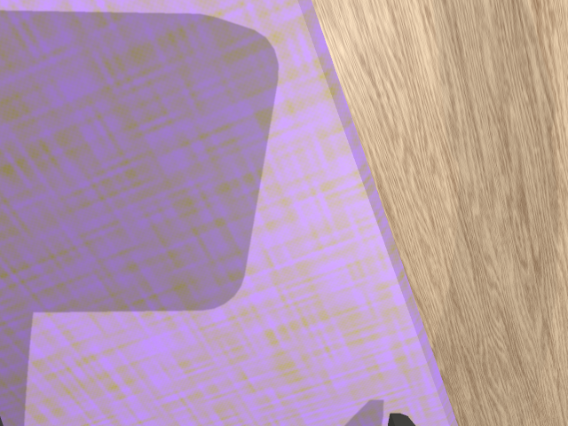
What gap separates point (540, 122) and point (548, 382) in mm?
744

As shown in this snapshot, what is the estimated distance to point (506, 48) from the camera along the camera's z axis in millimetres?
1076

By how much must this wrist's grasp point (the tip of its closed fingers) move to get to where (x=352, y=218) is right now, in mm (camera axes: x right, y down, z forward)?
(31, -42, -16)

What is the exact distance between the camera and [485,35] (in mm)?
1060

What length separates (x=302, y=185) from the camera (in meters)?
0.105

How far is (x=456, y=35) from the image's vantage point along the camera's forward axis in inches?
41.47

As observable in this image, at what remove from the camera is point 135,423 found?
0.438 feet

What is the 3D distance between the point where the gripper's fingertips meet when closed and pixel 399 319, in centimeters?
4.7

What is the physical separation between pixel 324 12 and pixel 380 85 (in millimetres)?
168

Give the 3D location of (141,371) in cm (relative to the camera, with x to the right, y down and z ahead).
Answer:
(-3.0, 3.3, 12.5)

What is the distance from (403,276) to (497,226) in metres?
1.236

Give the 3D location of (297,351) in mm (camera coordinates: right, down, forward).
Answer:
(3, 29, 126)

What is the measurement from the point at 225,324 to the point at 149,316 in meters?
0.015

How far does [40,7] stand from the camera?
0.085 meters

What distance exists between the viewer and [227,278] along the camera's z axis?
114mm

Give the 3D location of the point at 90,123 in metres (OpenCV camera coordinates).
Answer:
(-0.031, -0.014, 0.095)

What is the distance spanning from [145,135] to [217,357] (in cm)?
5.2

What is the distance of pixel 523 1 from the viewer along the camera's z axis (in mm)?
1035

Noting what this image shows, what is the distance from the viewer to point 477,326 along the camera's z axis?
143.2cm

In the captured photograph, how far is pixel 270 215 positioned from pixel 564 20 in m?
1.116
